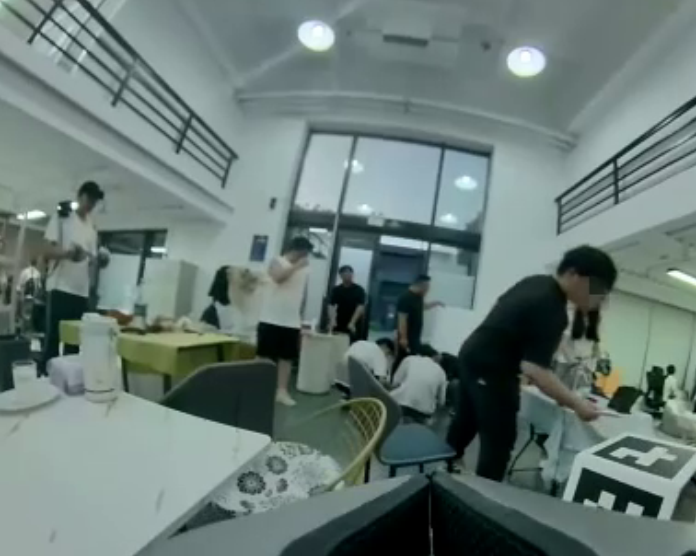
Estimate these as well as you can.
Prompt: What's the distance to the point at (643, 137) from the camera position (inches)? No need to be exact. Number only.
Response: 81

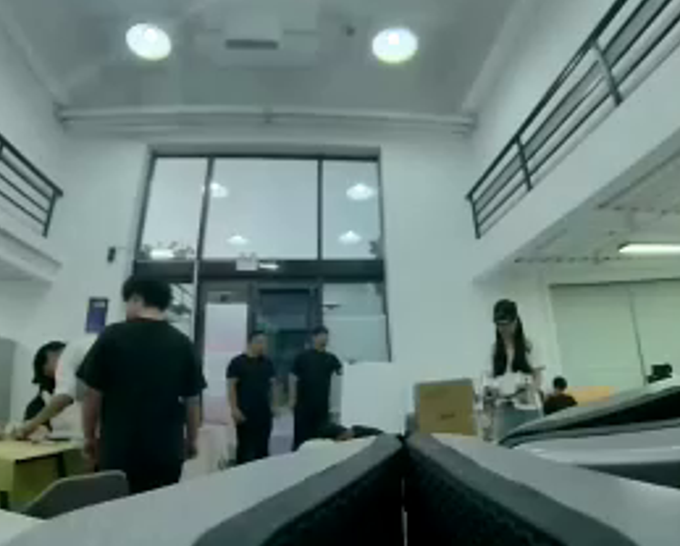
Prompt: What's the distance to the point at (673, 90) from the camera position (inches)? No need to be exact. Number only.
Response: 73

